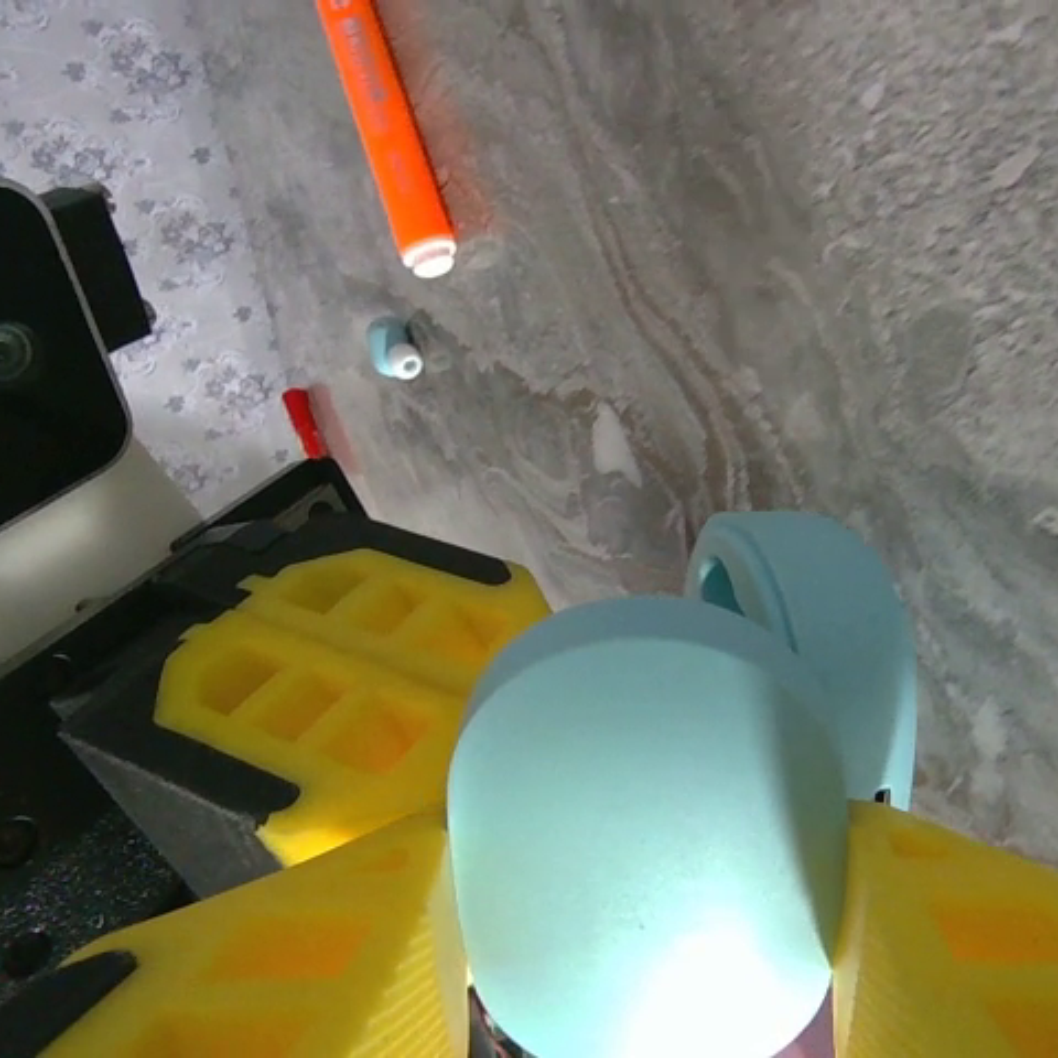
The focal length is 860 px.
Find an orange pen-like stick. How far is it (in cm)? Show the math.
Pixel: (386, 122)
Endpoints: (363, 143), (417, 125)
Span in the image = √((417 − 363)² + (143 − 125)²) = 57 px
Actual span ≈ 1.6 cm
Distance from the camera = focal length × actual span ÷ span in the image = 860 × 1.6 ÷ 57 = 24.1 cm
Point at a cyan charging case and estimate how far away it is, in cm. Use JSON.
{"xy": [646, 816], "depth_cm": 8.0}
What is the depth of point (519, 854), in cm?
8.2
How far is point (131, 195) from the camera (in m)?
0.621
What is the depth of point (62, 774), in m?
0.121
